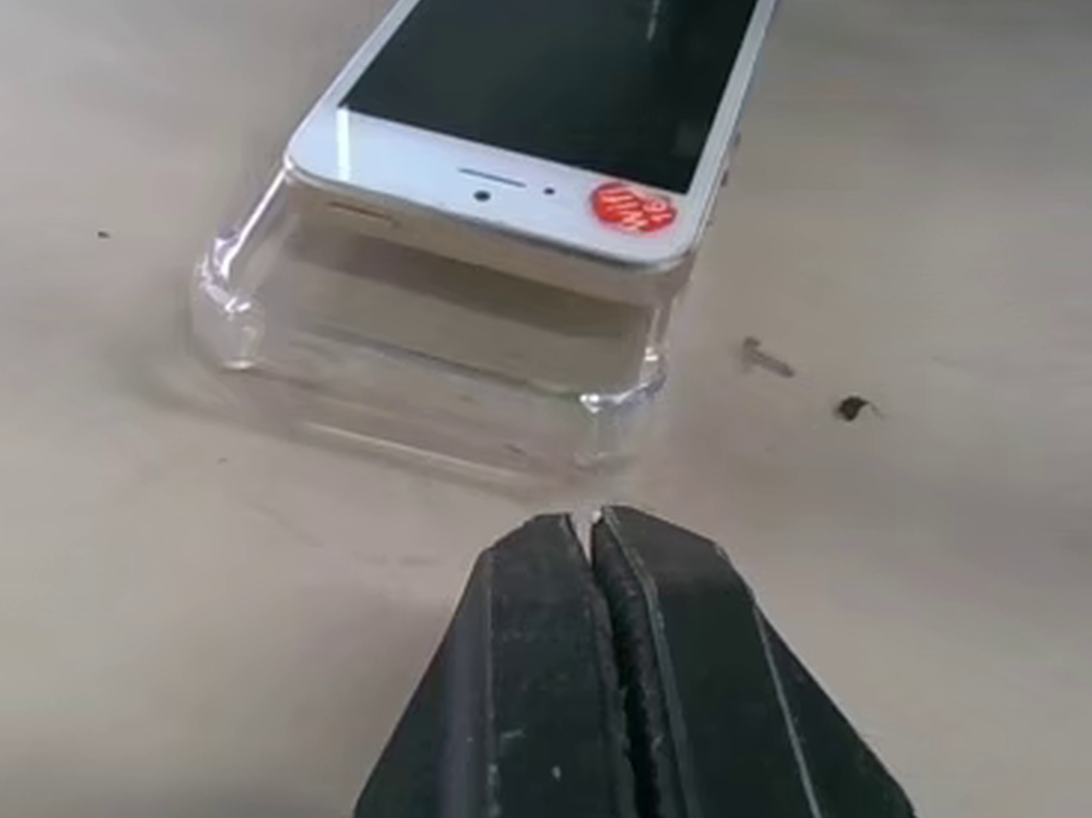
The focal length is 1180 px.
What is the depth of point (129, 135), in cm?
16.6
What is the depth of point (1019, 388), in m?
0.151
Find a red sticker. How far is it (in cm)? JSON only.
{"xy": [620, 203], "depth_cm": 14.8}
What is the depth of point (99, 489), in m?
0.126
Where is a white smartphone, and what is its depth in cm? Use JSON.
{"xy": [528, 120], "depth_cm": 15.7}
